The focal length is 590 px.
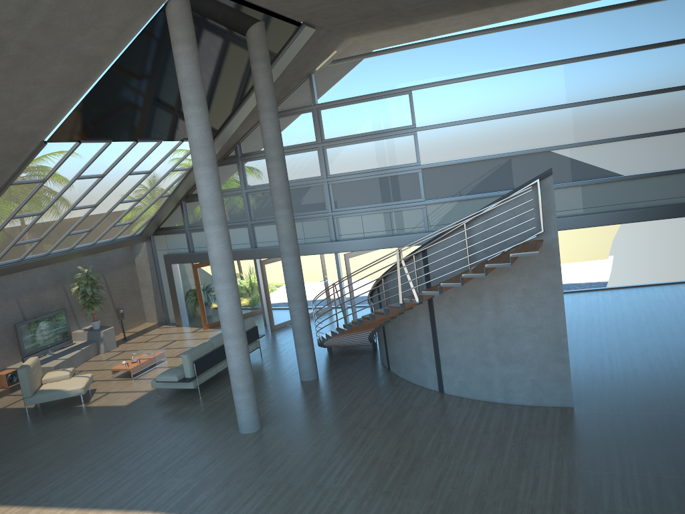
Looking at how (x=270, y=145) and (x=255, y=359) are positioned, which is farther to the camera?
(x=255, y=359)

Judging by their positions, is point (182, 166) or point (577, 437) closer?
point (577, 437)

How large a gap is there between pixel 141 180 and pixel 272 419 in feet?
23.6

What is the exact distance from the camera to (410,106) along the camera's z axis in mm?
14196

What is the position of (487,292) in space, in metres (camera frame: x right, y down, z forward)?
(2.27, 0.55, 9.30)

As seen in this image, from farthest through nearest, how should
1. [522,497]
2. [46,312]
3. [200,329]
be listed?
1. [200,329]
2. [46,312]
3. [522,497]

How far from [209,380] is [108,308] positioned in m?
7.04

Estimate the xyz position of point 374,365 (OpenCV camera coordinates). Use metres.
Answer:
(0.67, 2.23, 12.26)

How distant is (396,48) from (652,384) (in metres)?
9.09

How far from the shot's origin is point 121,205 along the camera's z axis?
15.0m

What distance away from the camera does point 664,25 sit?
12.7 m

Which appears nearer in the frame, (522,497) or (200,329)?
(522,497)

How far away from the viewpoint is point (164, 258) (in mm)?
18181

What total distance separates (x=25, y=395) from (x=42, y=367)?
264cm

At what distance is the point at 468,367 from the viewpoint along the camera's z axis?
9780 millimetres

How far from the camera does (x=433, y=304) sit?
32.9 ft

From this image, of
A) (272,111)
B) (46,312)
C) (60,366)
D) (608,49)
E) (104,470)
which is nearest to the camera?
(104,470)

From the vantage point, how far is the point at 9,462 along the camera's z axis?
393 inches

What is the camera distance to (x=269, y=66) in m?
11.1

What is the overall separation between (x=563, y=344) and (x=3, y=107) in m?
9.04

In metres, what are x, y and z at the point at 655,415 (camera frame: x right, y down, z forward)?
(4.43, 2.25, 8.41)

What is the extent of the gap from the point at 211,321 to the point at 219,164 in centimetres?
465

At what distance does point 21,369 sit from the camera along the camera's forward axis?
1204cm
